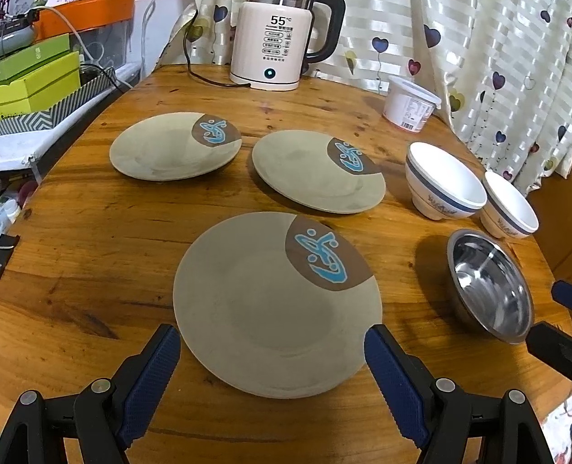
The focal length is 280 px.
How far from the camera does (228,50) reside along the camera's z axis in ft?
1.89

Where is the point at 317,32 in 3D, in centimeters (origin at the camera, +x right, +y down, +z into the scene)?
(7.8, -45.5, 51.5)

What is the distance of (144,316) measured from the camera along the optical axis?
0.17 metres

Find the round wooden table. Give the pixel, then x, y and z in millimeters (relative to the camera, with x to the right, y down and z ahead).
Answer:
(100, 240), at (-158, 5, 200)

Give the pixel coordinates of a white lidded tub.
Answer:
[410, 102]

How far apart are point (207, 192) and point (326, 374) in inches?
7.62

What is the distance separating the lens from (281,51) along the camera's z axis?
0.44 m

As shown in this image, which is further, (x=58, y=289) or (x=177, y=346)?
(x=58, y=289)

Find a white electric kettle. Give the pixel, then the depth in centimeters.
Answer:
[276,36], 41.5 centimeters

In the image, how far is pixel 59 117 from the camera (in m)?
0.32

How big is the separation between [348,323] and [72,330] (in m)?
0.20

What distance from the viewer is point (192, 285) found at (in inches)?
7.10

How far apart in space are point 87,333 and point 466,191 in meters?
0.42

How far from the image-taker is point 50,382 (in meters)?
0.12

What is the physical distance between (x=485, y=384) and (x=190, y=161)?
0.37 metres

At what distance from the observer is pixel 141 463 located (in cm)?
10.2

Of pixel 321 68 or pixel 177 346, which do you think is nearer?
pixel 177 346

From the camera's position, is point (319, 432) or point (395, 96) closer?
point (319, 432)

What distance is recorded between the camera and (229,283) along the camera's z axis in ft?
0.63

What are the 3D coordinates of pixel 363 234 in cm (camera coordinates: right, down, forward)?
(7.5, 0.2, 26.4)
